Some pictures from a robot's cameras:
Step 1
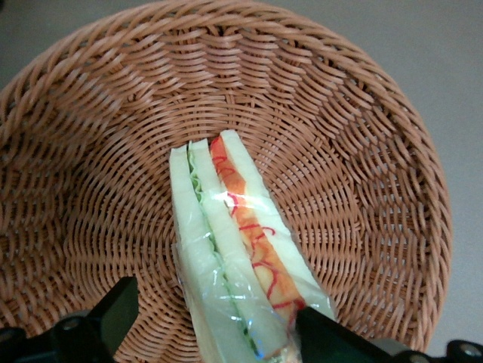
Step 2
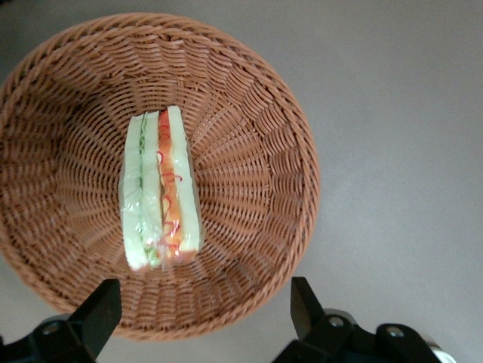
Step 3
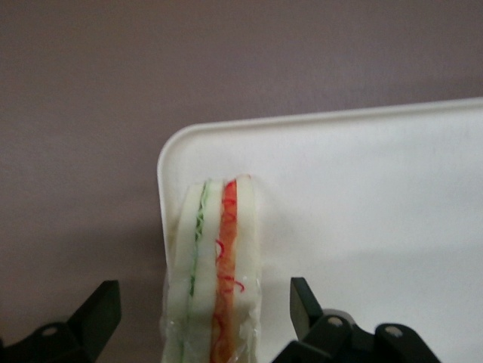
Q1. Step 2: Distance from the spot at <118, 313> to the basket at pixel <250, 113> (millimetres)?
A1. 202 millimetres

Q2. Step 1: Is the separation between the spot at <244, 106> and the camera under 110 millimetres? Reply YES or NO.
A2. NO

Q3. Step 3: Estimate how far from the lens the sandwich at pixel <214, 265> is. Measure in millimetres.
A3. 178 millimetres

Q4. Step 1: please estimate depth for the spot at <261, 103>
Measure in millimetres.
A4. 207 millimetres

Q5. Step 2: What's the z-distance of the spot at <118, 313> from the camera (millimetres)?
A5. 144 millimetres

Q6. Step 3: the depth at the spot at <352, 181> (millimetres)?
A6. 223 millimetres

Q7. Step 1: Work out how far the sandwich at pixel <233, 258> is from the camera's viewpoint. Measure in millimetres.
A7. 127 millimetres

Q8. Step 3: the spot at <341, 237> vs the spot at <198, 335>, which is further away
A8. The spot at <341, 237>

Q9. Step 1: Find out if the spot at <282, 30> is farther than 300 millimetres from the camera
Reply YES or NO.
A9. NO

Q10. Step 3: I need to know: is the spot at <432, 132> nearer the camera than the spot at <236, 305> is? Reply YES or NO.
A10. NO

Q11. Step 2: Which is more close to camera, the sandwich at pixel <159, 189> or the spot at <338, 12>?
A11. The sandwich at pixel <159, 189>

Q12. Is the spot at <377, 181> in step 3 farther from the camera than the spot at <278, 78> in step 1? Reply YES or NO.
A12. YES

